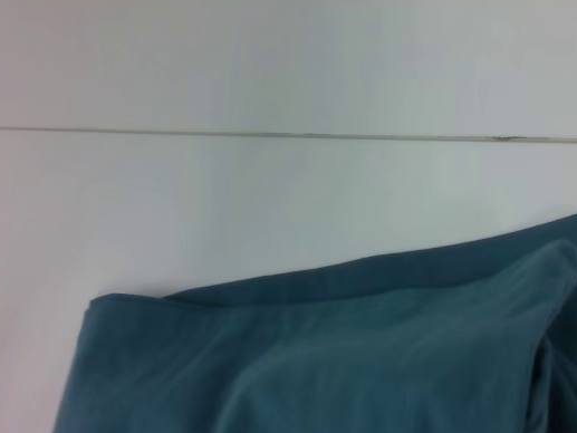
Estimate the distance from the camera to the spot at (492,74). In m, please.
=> 0.368
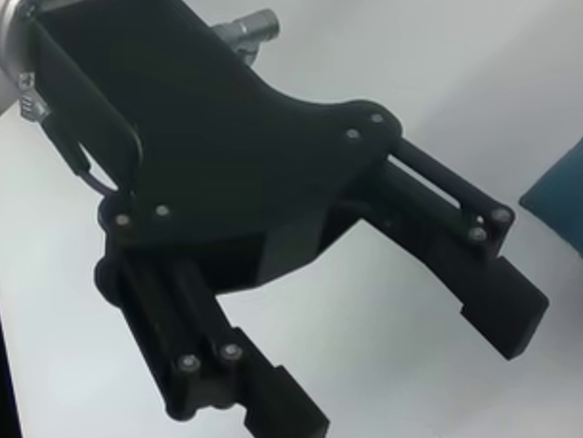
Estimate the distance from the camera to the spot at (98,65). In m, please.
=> 0.284
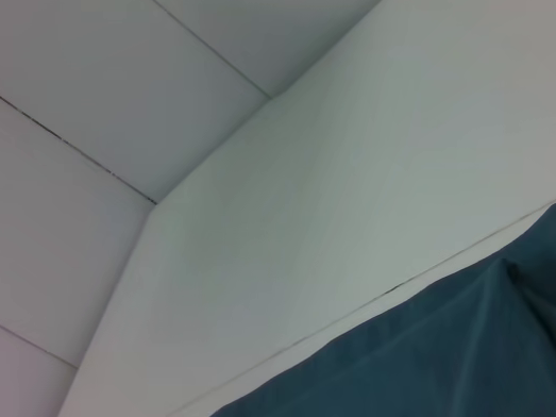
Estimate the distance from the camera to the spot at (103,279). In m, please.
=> 1.199
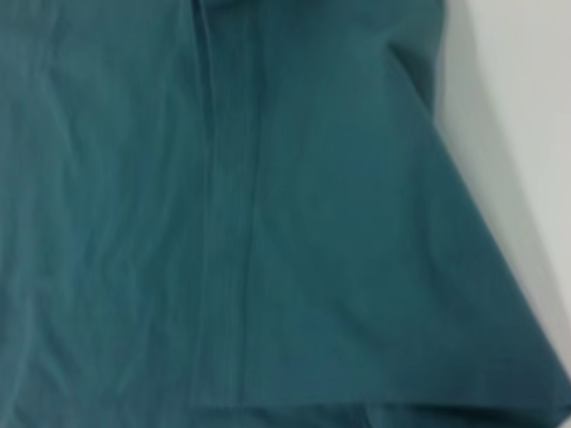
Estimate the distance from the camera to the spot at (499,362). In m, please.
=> 0.211
